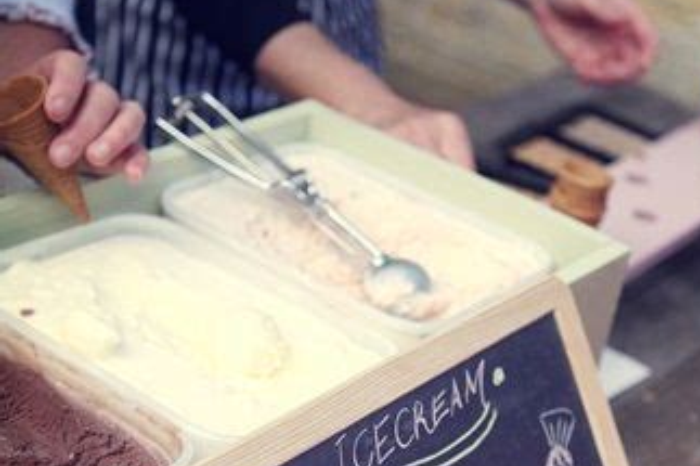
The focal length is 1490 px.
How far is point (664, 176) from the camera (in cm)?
122.5
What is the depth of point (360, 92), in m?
1.07
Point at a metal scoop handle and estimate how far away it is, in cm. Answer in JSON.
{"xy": [261, 176], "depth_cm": 95.6}
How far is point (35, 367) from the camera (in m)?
0.78
